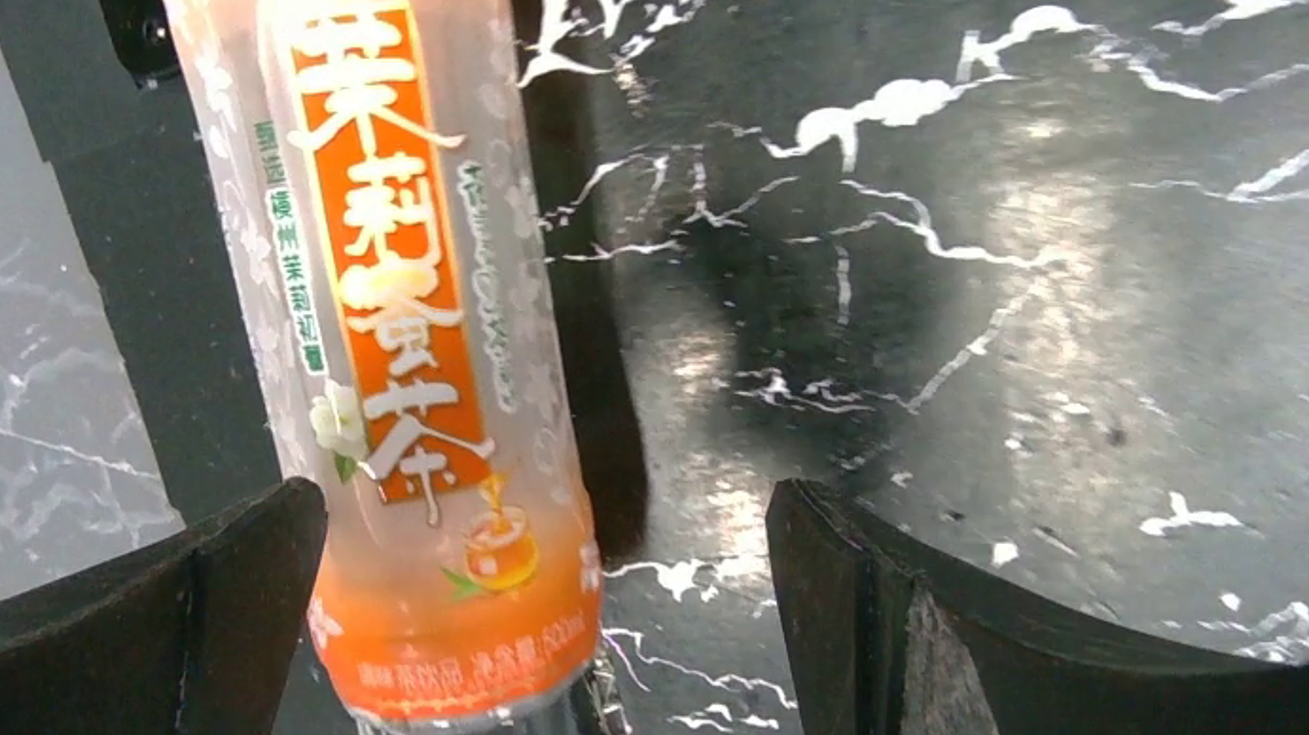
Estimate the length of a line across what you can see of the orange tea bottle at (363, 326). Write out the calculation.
Actual size ~ 5.7 cm
Edges: (253, 344), (548, 297)
Apparent size = sqrt((548 - 253)**2 + (344 - 297)**2) = 299 px
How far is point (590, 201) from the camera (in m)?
0.185
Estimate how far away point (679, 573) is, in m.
0.203
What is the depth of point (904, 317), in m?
0.171
